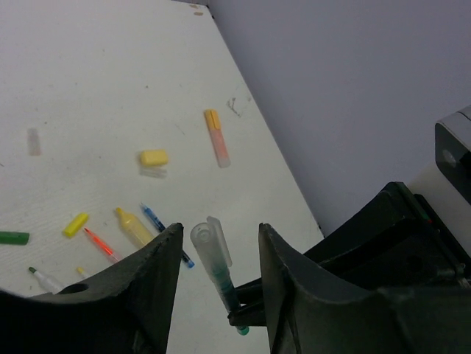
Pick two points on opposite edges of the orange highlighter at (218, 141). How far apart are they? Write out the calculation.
Actual size ≈ 11.7 cm
Opposite edges: (209, 109), (225, 167)
Apparent size = √((225 − 209)² + (167 − 109)²) = 60 px
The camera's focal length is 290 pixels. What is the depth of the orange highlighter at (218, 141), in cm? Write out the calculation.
Depth = focal length × actual size ÷ apparent size = 290 × 11.7 ÷ 60 = 56.5 cm
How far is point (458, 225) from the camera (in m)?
0.145
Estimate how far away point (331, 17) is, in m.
0.601
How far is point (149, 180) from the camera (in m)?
0.435
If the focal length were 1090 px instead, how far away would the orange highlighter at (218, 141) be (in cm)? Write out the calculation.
Depth = focal length × actual size ÷ apparent size = 1090 × 11.7 ÷ 60 = 212.6 cm
